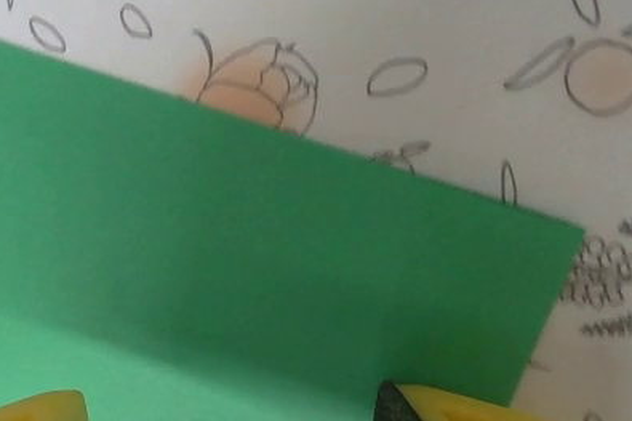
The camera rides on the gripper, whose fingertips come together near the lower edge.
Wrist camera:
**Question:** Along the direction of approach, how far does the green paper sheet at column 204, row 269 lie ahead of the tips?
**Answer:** 15 millimeters

